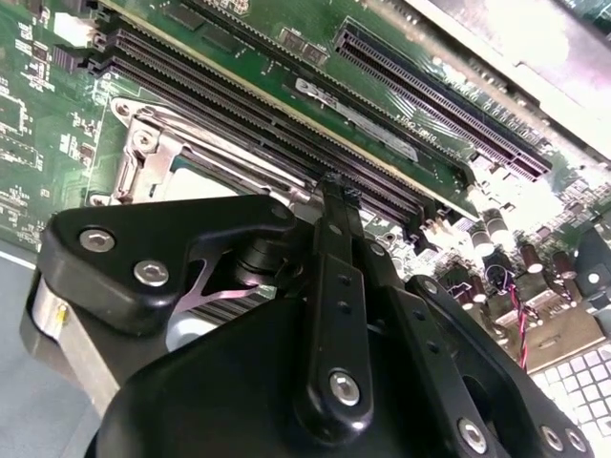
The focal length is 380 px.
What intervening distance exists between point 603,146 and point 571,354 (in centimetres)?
13.5

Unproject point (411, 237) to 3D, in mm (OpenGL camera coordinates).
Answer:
(45, -4, -159)

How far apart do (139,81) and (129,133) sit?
0.91 inches

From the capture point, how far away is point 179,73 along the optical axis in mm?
133

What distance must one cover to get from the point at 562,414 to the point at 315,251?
68mm

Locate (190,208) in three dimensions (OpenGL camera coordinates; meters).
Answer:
(-0.028, 0.005, -0.095)

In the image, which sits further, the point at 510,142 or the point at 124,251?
the point at 510,142

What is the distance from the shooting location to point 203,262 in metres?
0.095

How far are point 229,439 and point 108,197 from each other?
156 mm

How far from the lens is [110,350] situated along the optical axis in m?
0.066

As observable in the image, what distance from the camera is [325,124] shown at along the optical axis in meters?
0.110

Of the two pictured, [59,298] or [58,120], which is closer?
[59,298]

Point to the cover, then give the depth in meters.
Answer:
[158, 157], 0.154 meters

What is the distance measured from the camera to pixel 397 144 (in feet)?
0.417

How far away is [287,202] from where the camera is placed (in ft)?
0.530

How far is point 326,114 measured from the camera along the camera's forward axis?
0.115m

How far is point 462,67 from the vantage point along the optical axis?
124 mm
